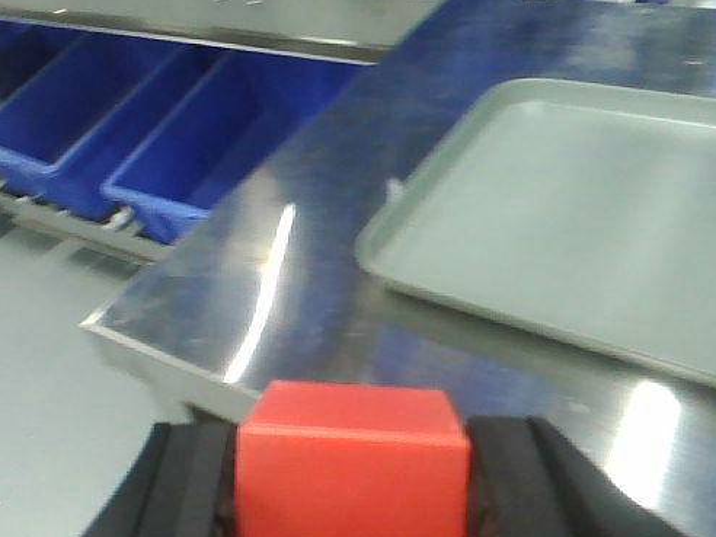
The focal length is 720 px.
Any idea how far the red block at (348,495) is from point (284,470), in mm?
9 millimetres

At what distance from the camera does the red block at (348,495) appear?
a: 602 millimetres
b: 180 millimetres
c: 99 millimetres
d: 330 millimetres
c

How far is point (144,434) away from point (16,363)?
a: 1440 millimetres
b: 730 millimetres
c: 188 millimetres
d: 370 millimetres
d

